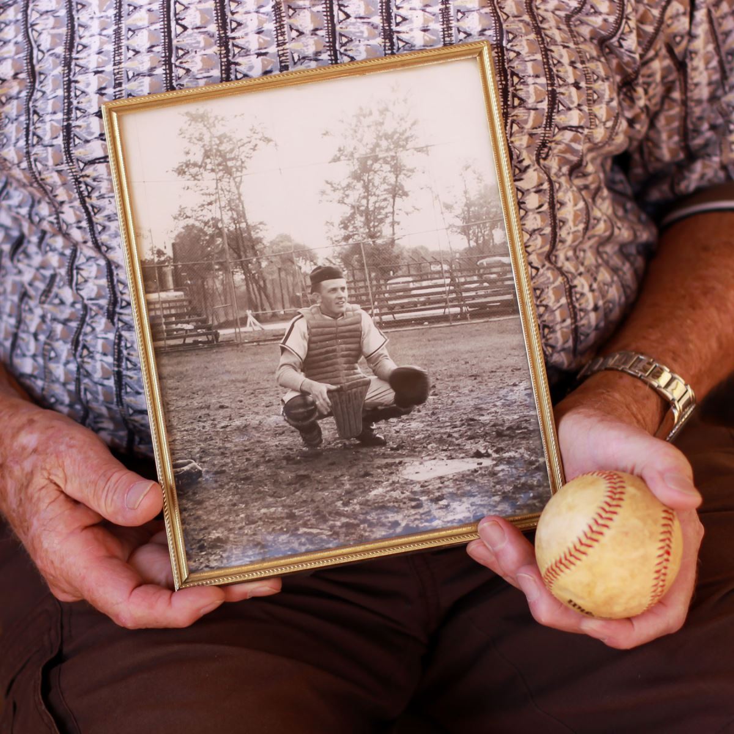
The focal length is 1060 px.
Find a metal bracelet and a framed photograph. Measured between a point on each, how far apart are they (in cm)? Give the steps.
Metal bracelet: at (651, 379), depth ≈ 62.0 cm
Framed photograph: at (331, 315), depth ≈ 56.2 cm
Offset in the image plane ≈ 18.9 cm
Depth offset = 62.0 - 56.2 = 5.8 cm
Distance = √(offset in the image plane² + depth offset²) = √(18.9² + 5.8²) = 19.8 cm
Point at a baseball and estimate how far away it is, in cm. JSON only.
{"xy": [608, 544], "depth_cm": 50.0}
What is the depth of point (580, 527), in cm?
50.8
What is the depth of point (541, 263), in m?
0.614
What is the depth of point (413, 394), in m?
0.569
